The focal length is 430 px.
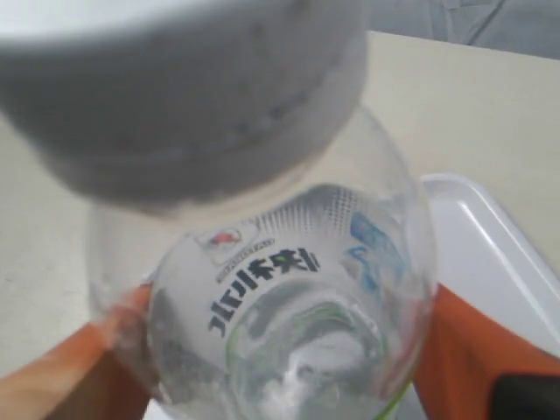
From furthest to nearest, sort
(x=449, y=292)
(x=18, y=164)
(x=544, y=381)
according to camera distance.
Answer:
(x=18, y=164), (x=449, y=292), (x=544, y=381)

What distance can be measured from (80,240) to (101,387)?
0.293m

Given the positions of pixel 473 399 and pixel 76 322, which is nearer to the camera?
pixel 473 399

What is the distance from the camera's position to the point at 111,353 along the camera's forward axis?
8.5 cm

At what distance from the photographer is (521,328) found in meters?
0.222

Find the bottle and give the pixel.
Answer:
(289, 290)

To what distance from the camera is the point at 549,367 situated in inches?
2.79

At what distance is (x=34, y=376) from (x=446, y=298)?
83mm

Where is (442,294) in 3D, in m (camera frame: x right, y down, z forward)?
(0.038, 0.024, 0.100)

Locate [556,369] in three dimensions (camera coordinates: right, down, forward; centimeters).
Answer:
(4.5, 2.9, 7.0)

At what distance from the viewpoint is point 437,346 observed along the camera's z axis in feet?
0.309

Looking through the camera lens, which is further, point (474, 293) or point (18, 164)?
point (18, 164)

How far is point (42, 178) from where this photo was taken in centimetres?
41.8

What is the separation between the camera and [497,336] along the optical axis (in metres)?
0.083

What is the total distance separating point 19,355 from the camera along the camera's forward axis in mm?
282

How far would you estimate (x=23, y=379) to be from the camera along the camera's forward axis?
0.238 ft

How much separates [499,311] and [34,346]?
0.283 meters

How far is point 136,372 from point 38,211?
13.32 inches
